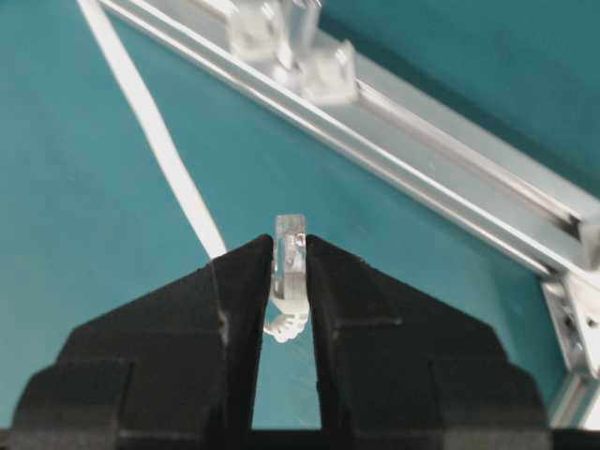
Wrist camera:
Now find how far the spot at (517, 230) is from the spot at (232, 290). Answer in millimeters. Roughly 157 millimeters in a straight line.
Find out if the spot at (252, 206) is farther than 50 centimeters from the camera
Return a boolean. false
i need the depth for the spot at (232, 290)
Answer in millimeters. I'd estimate 103 millimeters.
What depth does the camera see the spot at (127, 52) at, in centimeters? That's 25.7 centimeters.
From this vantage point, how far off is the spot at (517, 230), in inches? It's roughly 9.0 inches from the lens.
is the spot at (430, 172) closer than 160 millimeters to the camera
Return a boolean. false
